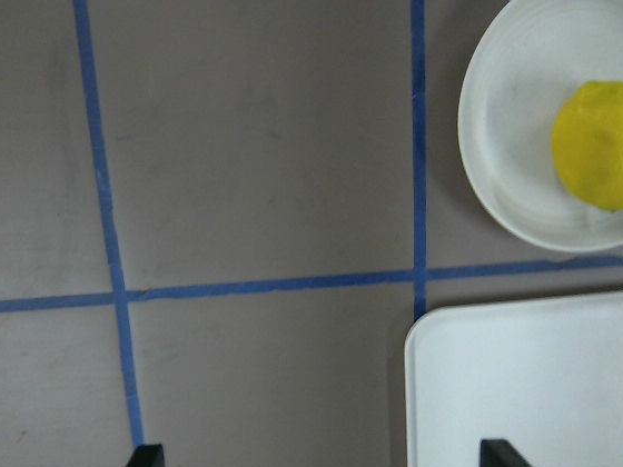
**Advancing 50cm: do the gripper fingertips stop short of the plate at pixel (543, 47)?
[A] Yes [B] No**
B

**Would going 8cm forward take the gripper's fingertips beyond the lemon?
[A] No [B] Yes**
A

**Would you say the claw sits to the left of the plate at pixel (543, 47)?
[A] No [B] Yes**
B

**From the camera's view, is the lemon to the right of my hand?
[A] Yes [B] No**
A

**In the displayed image, does the plate at pixel (543, 47) lie down or up relative to the lemon?
[A] down [B] up**
B

